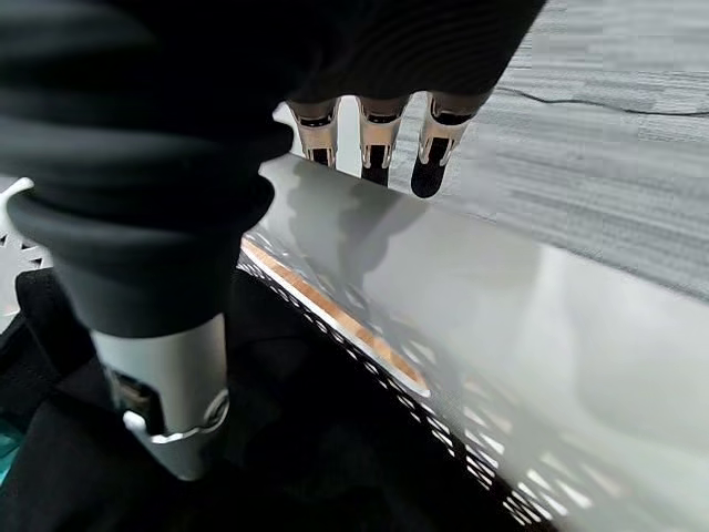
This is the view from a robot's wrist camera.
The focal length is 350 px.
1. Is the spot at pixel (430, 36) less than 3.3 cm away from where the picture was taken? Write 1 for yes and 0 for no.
0
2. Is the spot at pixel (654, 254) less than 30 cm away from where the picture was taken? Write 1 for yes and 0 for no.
0
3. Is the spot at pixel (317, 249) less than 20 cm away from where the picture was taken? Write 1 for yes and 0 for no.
1
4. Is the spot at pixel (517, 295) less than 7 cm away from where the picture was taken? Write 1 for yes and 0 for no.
0
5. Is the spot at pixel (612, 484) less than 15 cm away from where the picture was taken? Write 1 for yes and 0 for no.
1
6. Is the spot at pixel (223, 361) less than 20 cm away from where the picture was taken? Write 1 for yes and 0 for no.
1
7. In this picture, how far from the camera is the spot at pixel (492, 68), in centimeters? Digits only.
8.3
